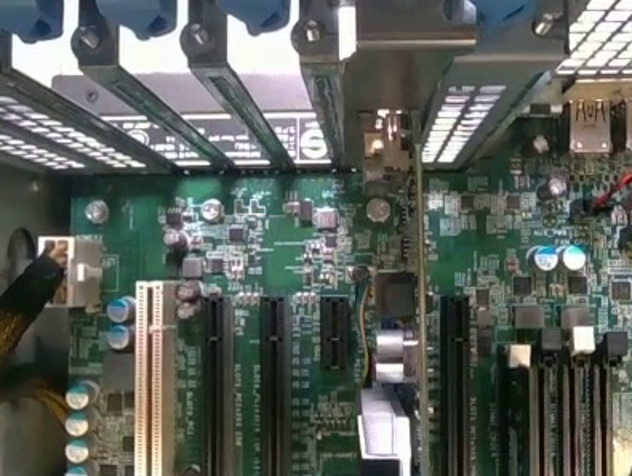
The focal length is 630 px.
What depth would a depth sensor at the camera report for point (530, 12)?

106 mm

If you measured from the camera, would point (248, 342) or point (490, 124) be closer?

point (490, 124)

camera to point (199, 218) distance pls

226 mm

